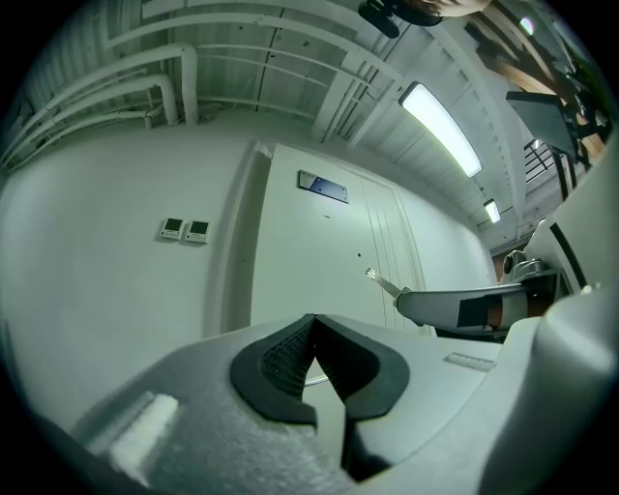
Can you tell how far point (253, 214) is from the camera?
I'd say 55.1 cm.
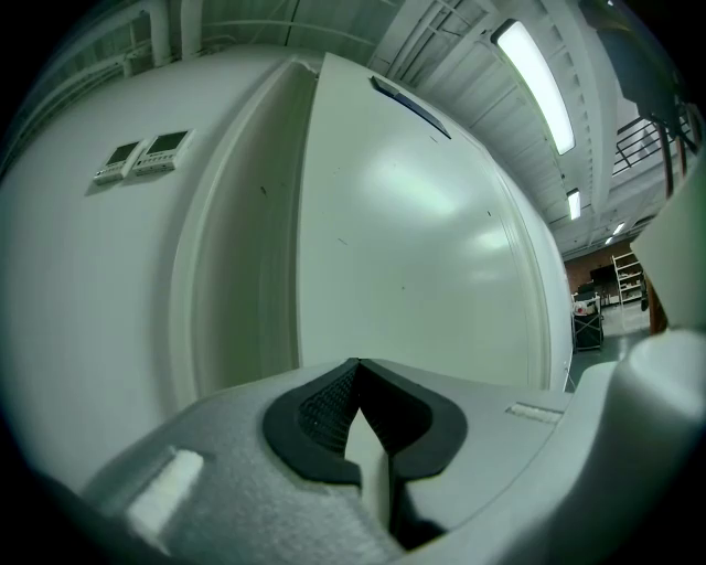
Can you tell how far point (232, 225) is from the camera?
I'd say 14.6 cm.
